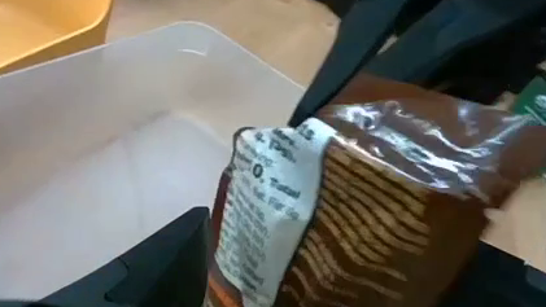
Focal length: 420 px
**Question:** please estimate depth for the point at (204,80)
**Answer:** 0.293 meters.

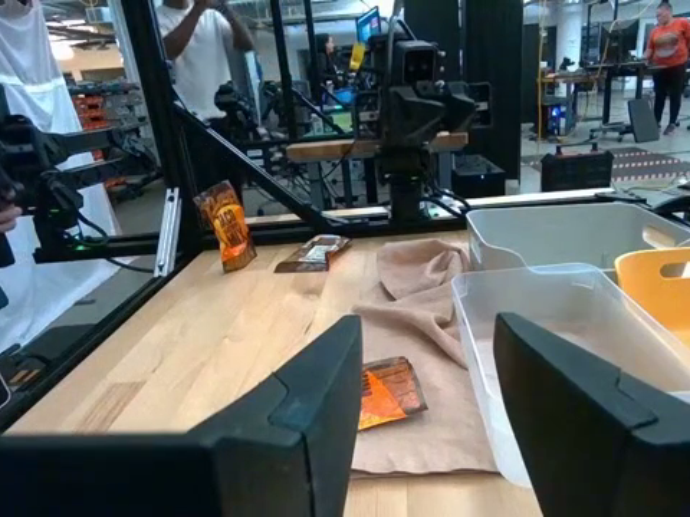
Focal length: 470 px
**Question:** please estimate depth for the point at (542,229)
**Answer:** 0.520 meters.

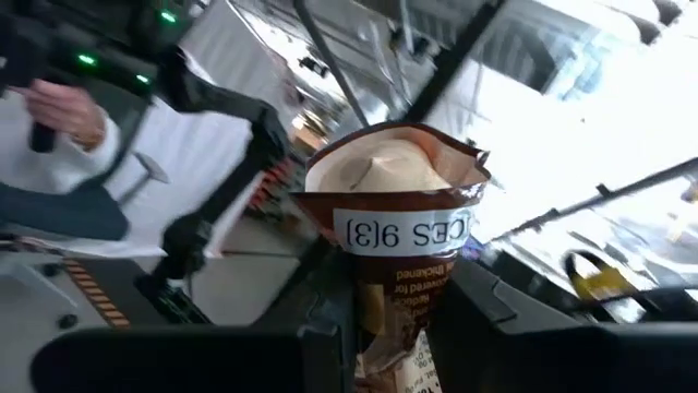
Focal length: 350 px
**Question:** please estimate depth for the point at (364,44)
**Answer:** 4.364 meters.

